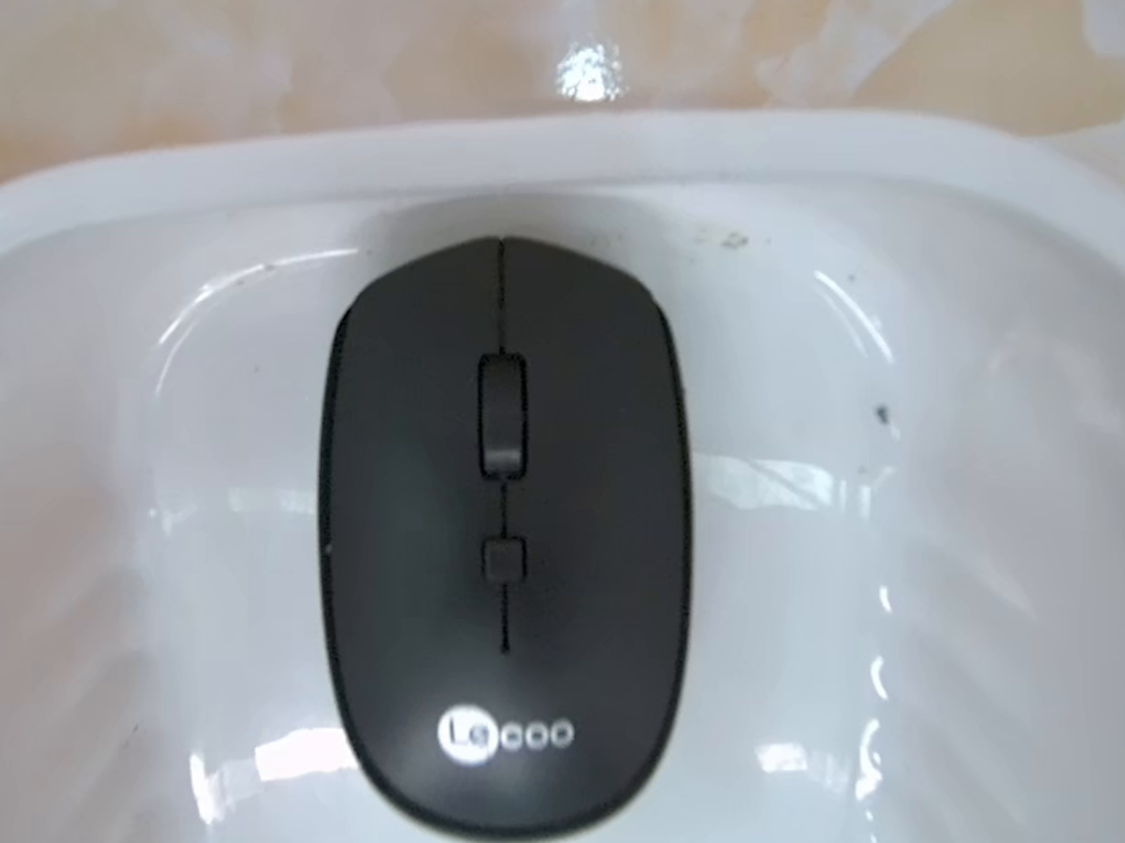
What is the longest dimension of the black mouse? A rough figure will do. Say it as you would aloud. Nine centimetres
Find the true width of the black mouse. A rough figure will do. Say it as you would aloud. Five centimetres
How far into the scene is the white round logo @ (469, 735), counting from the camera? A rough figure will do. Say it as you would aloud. Fourteen centimetres
